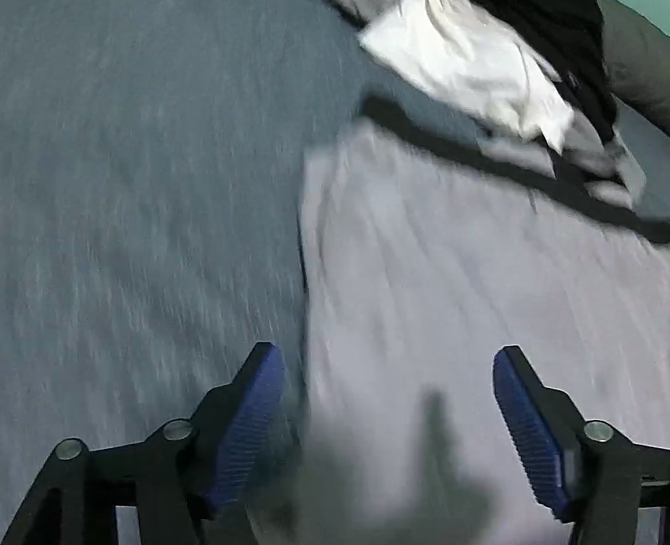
Question: Which object lies further away from the lens, point [131, 94] or point [360, 518]?
Answer: point [131, 94]

Question: Identify whichever of point [493, 198] and point [255, 287] lies farther from the camera.
Answer: point [493, 198]

Question: camera to point [545, 218] distance pls
(in millimetres) Just the number.
Answer: 302

Question: Pick the nearer of point [206, 76] and point [301, 441].
Answer: point [301, 441]

